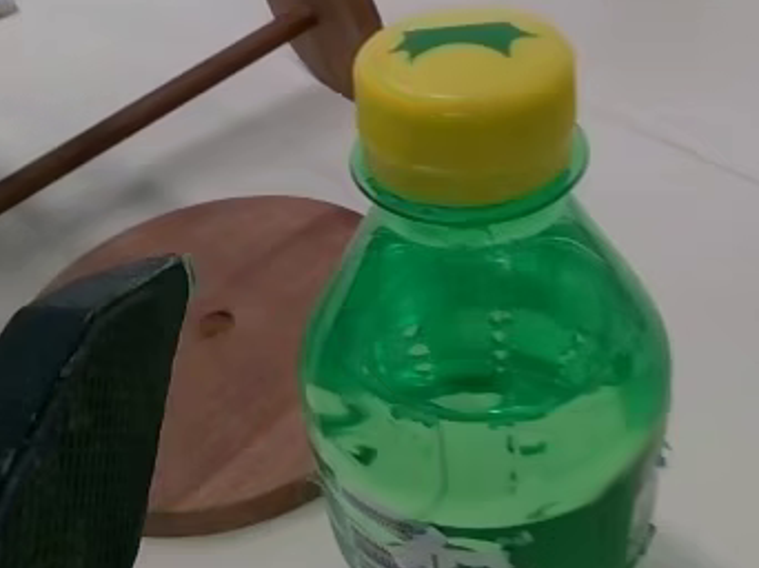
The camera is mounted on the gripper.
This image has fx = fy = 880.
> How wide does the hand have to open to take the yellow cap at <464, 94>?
Best guess: 0.028 m.
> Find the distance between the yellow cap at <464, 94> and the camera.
The yellow cap at <464, 94> sits about 0.107 m away.
